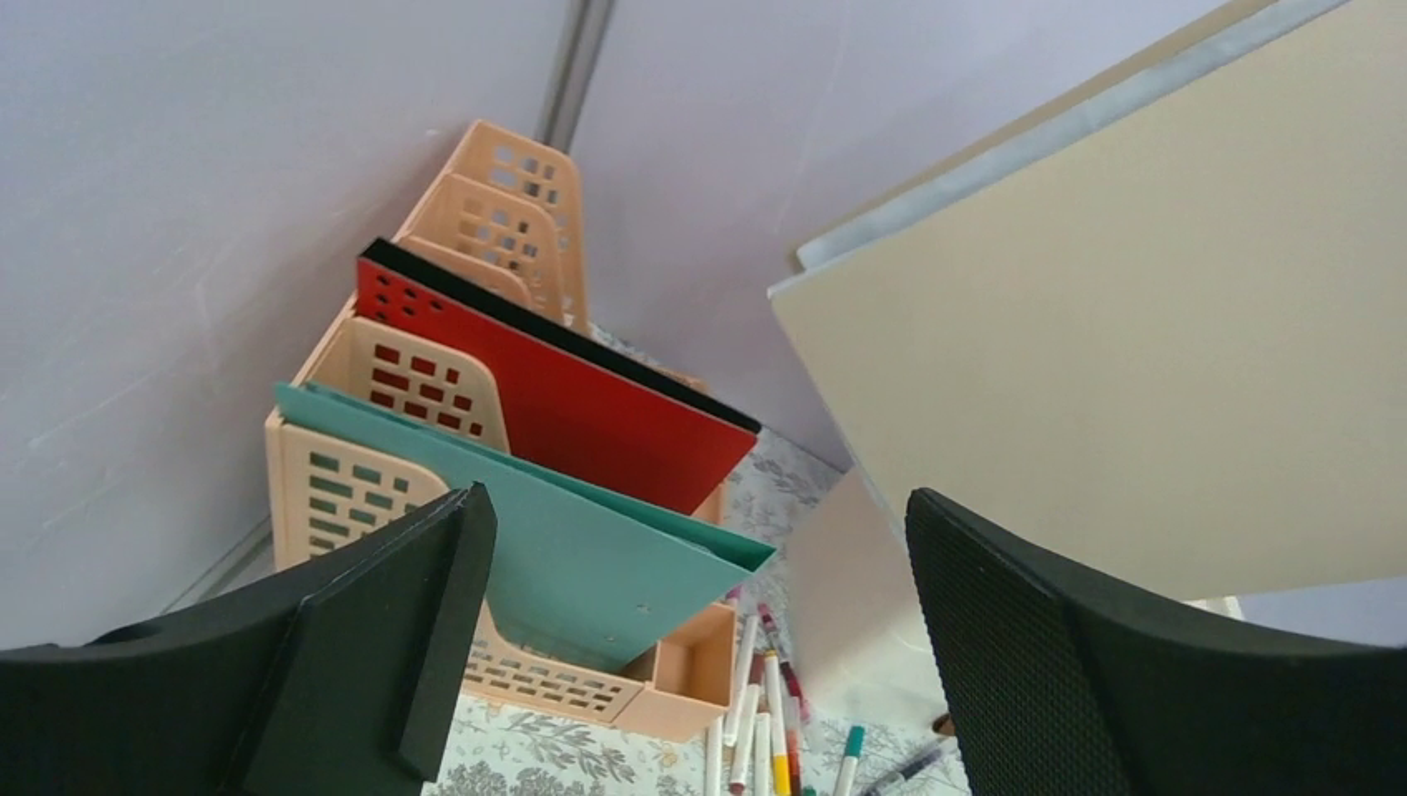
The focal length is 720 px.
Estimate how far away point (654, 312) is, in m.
0.82
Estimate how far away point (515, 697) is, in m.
0.55
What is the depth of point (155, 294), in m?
0.36
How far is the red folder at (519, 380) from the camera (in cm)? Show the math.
Physical span ~ 23.2 cm
Opposite edges: (357, 303), (722, 478)
Span in the image = sqrt((722 - 357)**2 + (478 - 303)**2) = 405 px
Distance = focal length * physical span / span in the image = 720 * 23.2 / 405 = 41.2 cm
